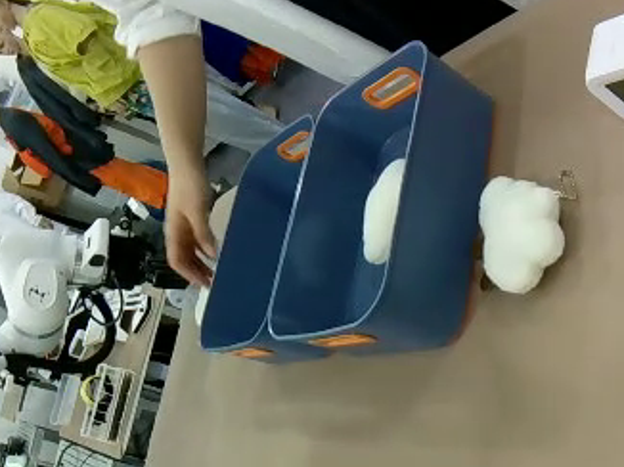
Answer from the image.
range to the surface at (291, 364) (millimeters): 831
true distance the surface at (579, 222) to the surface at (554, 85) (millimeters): 149
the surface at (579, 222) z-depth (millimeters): 504
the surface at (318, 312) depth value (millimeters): 716
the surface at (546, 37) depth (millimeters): 616
